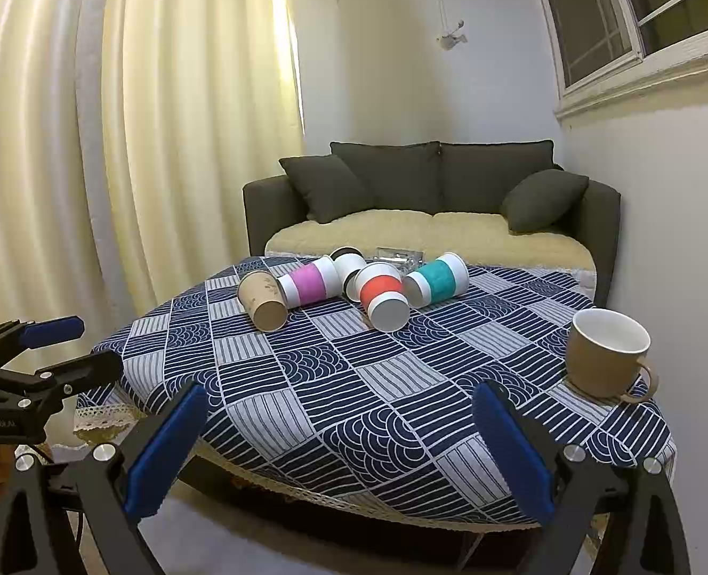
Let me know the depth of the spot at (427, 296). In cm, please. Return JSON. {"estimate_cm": 48}
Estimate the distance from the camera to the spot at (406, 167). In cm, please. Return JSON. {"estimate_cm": 142}
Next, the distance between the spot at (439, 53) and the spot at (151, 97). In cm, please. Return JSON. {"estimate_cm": 133}
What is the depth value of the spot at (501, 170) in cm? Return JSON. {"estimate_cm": 126}
